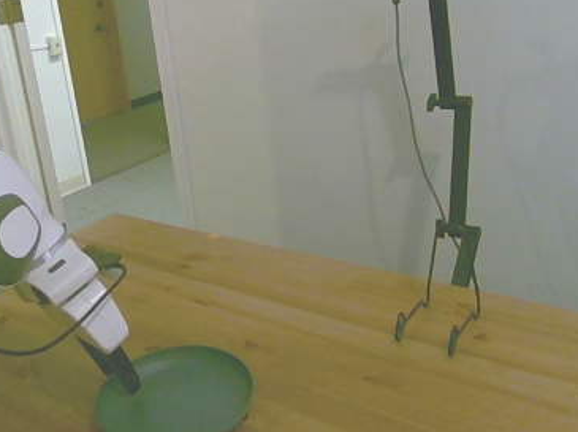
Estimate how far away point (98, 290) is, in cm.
68.9
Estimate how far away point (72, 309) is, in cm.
67.4
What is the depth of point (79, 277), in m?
0.682
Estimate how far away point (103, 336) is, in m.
0.683
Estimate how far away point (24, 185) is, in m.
0.702
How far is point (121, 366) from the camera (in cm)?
75.5
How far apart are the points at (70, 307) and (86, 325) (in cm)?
2.6
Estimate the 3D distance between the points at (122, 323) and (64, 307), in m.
0.068
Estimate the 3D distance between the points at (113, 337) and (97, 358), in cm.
15.0
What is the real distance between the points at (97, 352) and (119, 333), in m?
0.146
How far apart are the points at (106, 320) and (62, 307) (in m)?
0.051
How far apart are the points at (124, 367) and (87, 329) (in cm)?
11.3
